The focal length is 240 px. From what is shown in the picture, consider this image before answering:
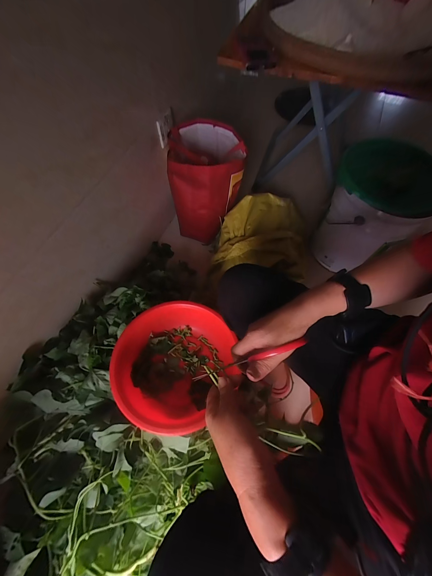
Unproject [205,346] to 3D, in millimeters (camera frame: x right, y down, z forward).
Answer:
(-28, 162, 649)

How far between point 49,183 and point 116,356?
1.377 feet

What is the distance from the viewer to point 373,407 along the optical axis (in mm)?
336

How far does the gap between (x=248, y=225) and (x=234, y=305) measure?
55.5cm

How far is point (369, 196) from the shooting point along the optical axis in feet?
2.438

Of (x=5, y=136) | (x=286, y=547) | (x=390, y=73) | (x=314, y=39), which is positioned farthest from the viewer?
(x=314, y=39)

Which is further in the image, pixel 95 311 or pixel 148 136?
pixel 148 136

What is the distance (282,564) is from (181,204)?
1.012 meters

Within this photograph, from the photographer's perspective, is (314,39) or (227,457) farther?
(314,39)

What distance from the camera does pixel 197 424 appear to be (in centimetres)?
47.4

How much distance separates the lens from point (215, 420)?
0.285m

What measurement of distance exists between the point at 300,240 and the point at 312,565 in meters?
0.909

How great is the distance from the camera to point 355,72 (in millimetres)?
742

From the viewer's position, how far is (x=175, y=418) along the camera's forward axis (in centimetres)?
54.1

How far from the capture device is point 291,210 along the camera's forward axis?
3.616 feet

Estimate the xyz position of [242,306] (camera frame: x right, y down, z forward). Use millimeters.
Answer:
(59, 41, 518)

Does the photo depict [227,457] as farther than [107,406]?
No

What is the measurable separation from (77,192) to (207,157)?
642mm

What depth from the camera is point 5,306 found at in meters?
0.559

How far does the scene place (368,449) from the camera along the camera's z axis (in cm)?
32.1

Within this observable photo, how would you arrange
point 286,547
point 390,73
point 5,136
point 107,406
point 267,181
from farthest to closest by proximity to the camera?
1. point 267,181
2. point 390,73
3. point 107,406
4. point 5,136
5. point 286,547

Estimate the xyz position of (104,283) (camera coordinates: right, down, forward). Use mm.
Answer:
(-387, -15, 823)

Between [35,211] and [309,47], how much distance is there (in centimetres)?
103.0
